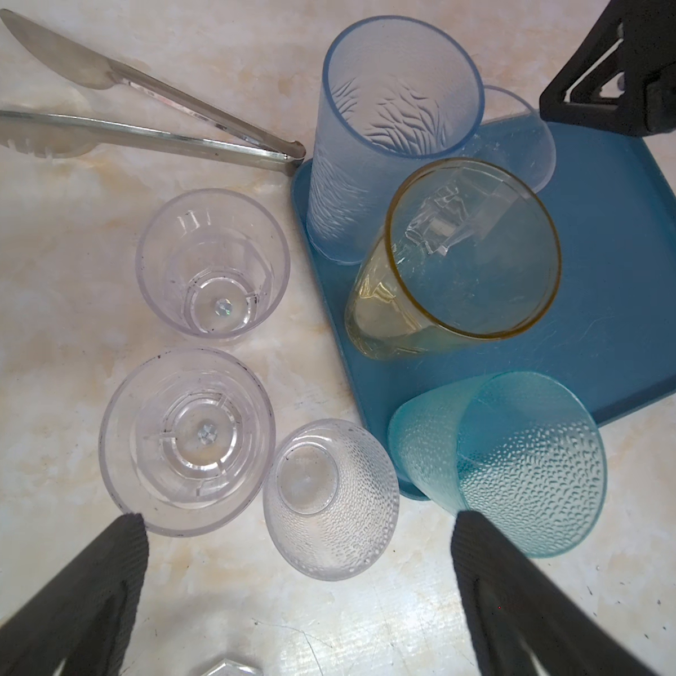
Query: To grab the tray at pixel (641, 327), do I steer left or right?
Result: right
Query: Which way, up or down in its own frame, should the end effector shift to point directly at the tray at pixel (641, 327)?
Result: down
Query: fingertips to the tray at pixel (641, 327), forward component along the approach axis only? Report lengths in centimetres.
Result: 24.3
